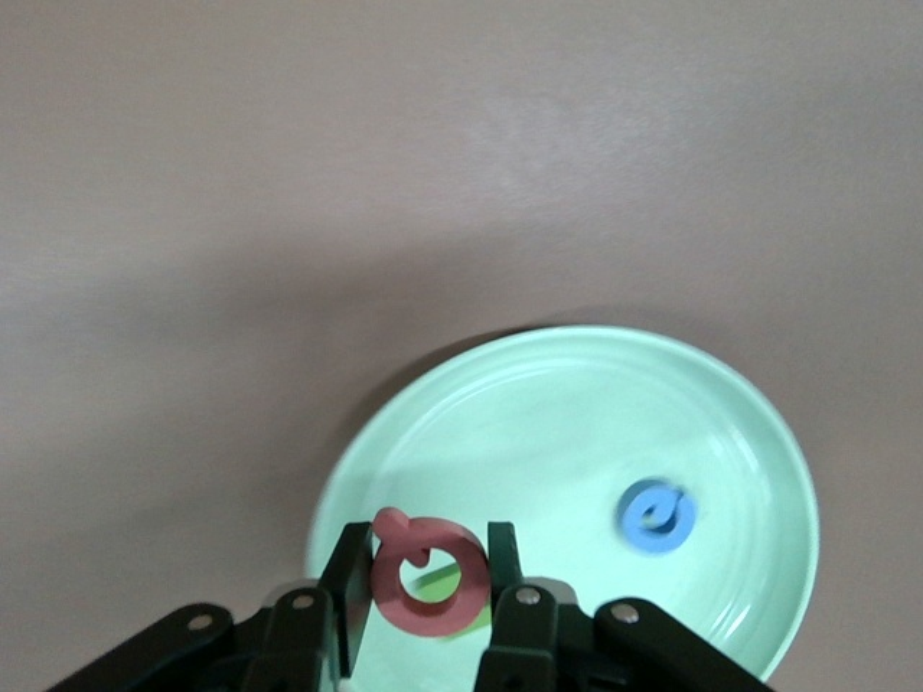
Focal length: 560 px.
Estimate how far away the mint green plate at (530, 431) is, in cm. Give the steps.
Real size ≈ 17.8 cm
Edge pixels: (365, 427), (818, 531)
Apparent size = √((818 − 365)² + (531 − 427)²) = 465 px
Distance from the camera = focal length × real size / apparent size = 560 × 17.8 / 465 = 21.4 cm
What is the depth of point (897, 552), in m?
0.25
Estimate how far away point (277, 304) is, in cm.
21.1
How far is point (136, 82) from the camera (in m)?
0.19
